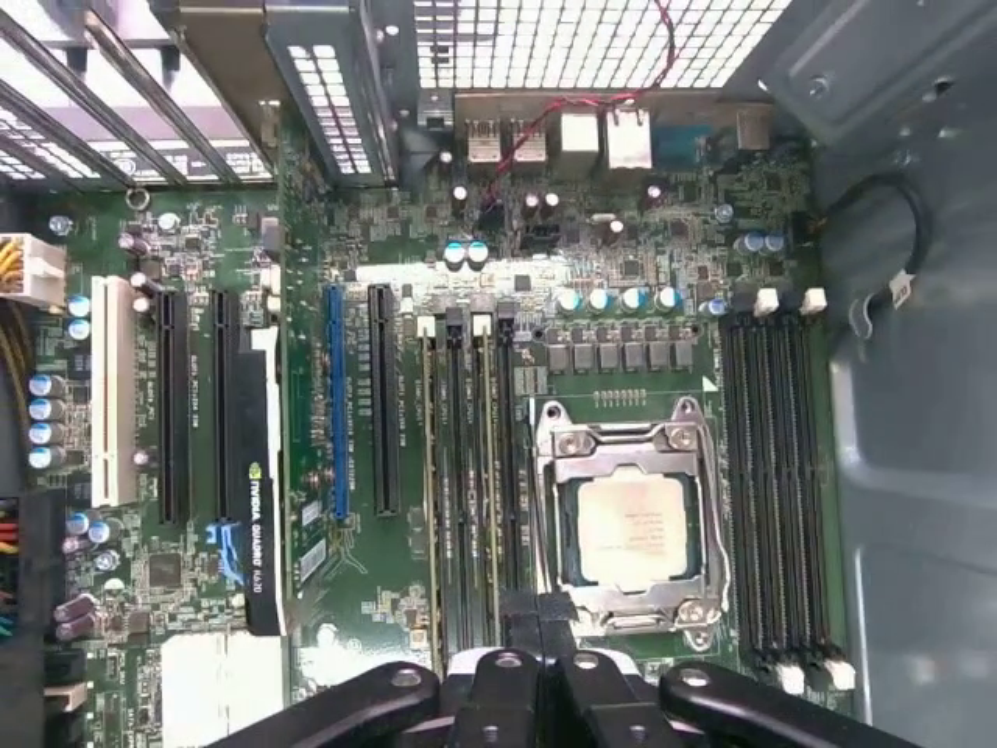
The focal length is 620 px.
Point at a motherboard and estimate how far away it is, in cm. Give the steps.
Location: (348, 416)
Endpoints: (37, 448), (827, 404)
Apparent size = √((827 - 37)² + (448 - 404)²) = 791 px
True size ≈ 31.4 cm
Depth = focal length × true size / apparent size = 620 × 31.4 / 791 = 24.6 cm
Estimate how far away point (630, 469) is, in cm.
24.7
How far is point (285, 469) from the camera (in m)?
0.17
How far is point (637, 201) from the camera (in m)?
0.26
